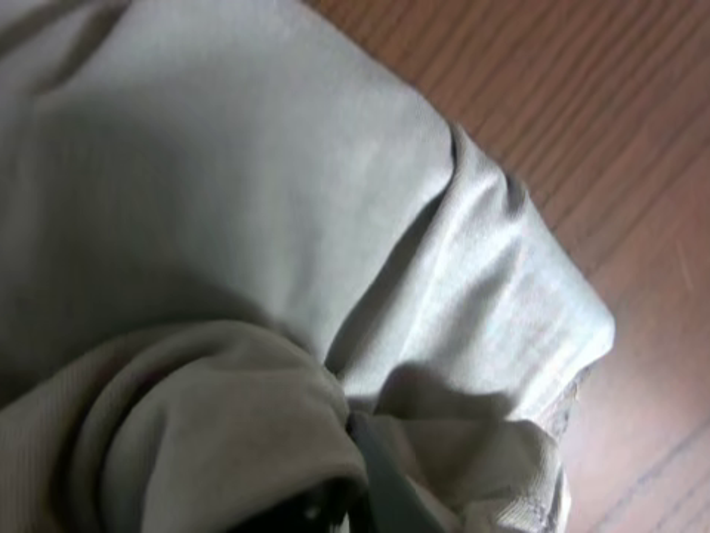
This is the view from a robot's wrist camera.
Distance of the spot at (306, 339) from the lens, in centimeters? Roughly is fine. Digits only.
12
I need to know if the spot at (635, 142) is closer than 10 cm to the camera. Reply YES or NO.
NO
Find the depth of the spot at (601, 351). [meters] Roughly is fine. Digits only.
0.15
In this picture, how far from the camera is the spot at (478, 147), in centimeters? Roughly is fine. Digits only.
13
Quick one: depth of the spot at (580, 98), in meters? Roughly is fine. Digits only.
0.13
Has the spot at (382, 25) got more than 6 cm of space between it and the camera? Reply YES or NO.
YES
